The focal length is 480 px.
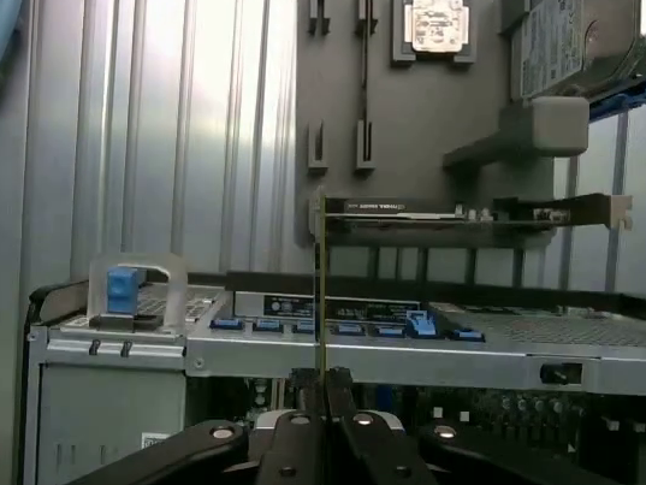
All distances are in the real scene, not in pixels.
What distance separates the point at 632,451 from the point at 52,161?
51.3 cm

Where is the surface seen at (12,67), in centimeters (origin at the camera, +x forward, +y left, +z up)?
(35.4, 24.3, 13.7)

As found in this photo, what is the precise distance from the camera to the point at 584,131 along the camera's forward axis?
0.802ft

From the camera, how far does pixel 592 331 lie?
29.0 cm

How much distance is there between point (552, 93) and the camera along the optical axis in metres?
0.315

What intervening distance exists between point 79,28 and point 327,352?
325mm

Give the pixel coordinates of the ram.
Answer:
[321, 306]

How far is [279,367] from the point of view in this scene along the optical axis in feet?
0.690

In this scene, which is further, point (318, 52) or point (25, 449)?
point (318, 52)

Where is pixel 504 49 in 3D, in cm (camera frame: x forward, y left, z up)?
(37.8, -14.3, 15.2)

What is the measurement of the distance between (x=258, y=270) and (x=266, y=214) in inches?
1.74

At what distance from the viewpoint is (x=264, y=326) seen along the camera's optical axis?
0.232 meters

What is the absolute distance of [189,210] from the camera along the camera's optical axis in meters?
0.367

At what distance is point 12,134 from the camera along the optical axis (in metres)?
0.355

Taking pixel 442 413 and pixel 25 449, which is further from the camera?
pixel 442 413

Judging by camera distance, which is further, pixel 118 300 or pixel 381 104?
pixel 381 104

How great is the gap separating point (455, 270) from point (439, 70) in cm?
15.9

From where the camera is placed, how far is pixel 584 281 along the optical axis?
15.70 inches
